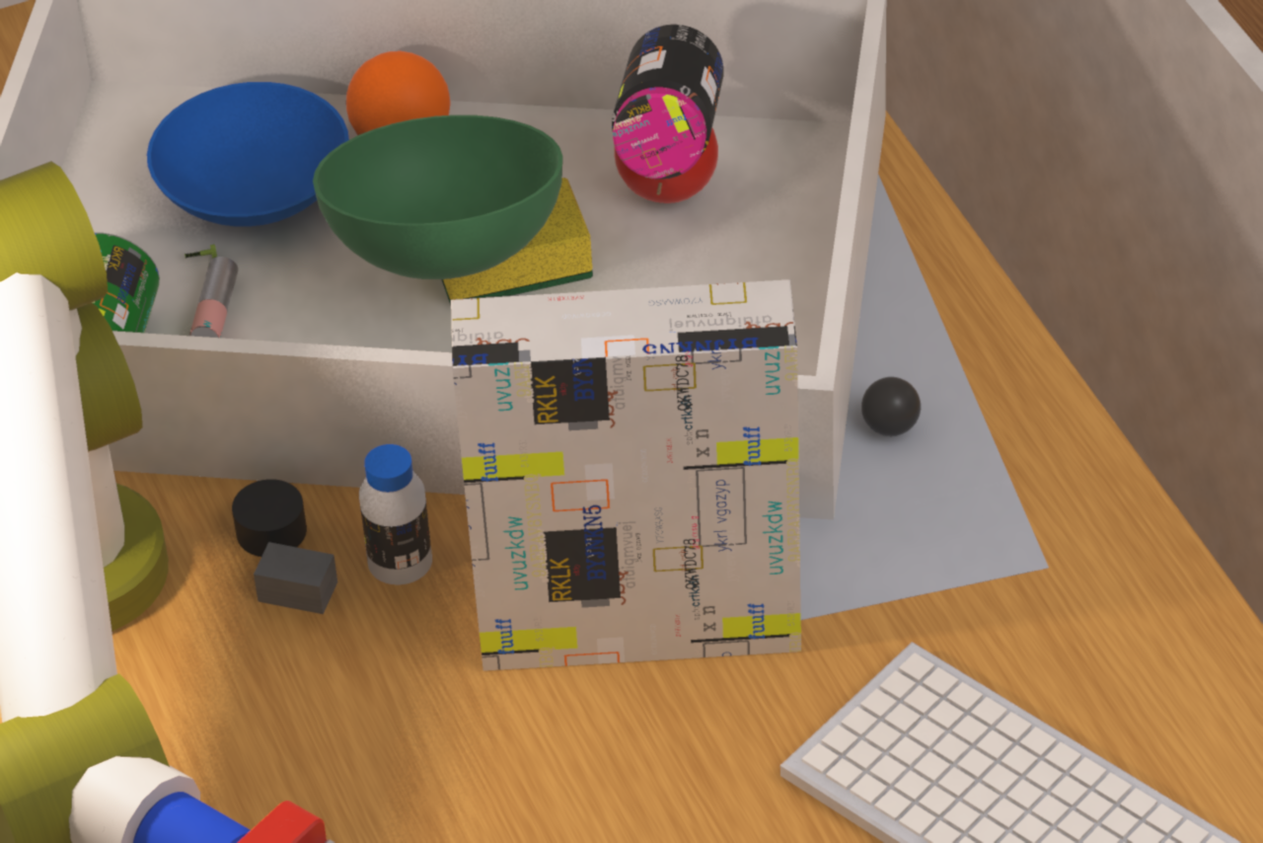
> Can you measure the block @ [295, 577] to the spot at pixel [191, 553] (feet)? Use a full sentence.
A string stretched from the block @ [295, 577] to the spot at pixel [191, 553] would measure 0.3 ft.
> How far off is the battery @ [214, 298] from whoever took this picture (feet)? Use a full sentence.
The battery @ [214, 298] has a depth from the camera of 8.8 ft.
> What's the as-the-crow-flies distance from the bottle @ [395, 516] to the spot at pixel [789, 380] (feet)? Use a full sentence.
The real-world distance between the bottle @ [395, 516] and the spot at pixel [789, 380] is approximately 1.0 ft.
> distance the cap @ [268, 515] and the battery @ [214, 298]
Give it in feet. Use a full sentence.
Between the cap @ [268, 515] and the battery @ [214, 298], the distance is 0.7 ft.
